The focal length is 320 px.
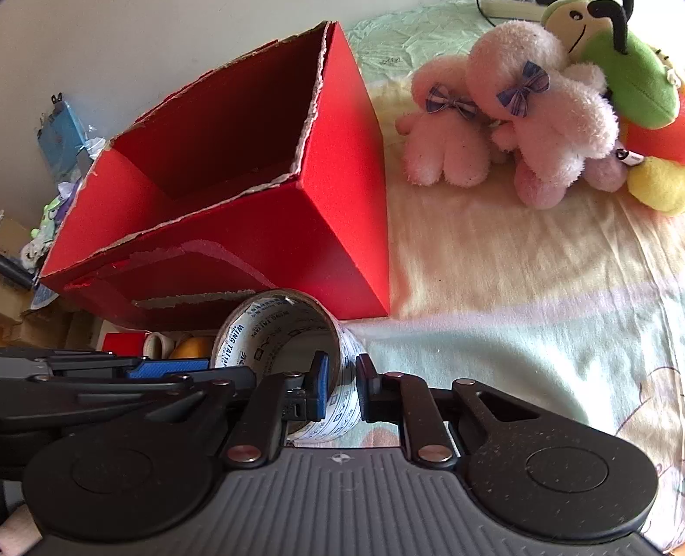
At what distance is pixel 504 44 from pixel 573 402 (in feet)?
0.719

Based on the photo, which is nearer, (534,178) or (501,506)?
(501,506)

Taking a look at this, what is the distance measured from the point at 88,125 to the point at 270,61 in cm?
83.0

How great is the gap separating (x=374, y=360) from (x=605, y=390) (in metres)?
0.154

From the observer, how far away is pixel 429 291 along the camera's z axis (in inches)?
8.39

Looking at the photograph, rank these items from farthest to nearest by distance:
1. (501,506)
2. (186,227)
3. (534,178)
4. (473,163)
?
(473,163) > (534,178) > (186,227) > (501,506)

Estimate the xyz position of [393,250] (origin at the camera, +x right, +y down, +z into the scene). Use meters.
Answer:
(0.037, -0.021, 0.236)

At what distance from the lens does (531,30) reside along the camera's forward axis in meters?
0.130

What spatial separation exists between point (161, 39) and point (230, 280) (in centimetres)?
71.4

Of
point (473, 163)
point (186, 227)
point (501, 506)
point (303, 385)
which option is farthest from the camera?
point (473, 163)

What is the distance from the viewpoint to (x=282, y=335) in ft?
0.606

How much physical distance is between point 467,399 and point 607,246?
0.627 ft

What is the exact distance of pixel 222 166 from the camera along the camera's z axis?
34.3cm

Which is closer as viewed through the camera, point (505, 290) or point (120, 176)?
point (505, 290)

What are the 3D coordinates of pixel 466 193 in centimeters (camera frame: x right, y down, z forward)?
(9.6, -6.5, 23.3)

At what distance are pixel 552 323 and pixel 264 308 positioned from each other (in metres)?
0.173

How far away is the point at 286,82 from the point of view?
0.246 m

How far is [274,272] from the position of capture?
0.533ft

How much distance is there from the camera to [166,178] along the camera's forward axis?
356 millimetres

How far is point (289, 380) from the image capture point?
9.3 cm

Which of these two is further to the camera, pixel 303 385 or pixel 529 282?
pixel 529 282

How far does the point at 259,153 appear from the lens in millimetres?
326

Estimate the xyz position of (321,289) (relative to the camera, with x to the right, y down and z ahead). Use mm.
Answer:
(-11, 6, 178)
